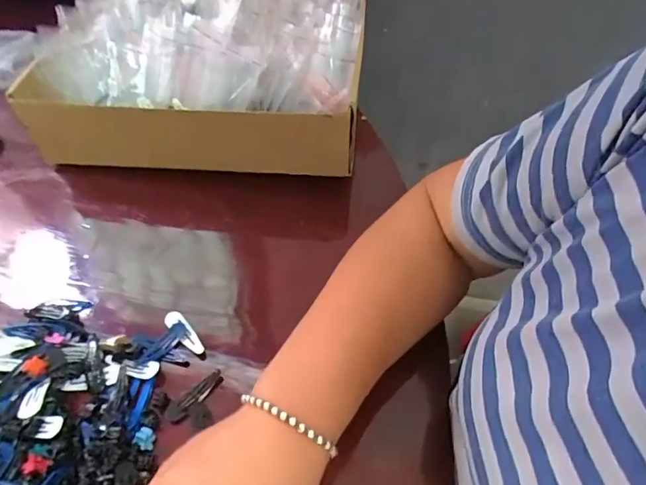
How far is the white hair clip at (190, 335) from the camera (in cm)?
37.1
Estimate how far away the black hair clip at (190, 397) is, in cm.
34.0
